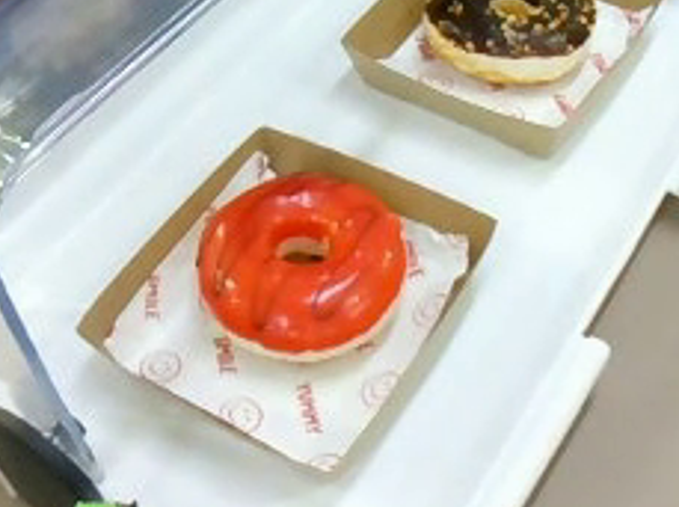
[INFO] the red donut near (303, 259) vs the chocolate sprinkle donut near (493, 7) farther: the chocolate sprinkle donut
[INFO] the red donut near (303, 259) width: 3.5 inches
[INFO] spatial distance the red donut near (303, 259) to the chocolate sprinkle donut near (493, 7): 7.7 inches
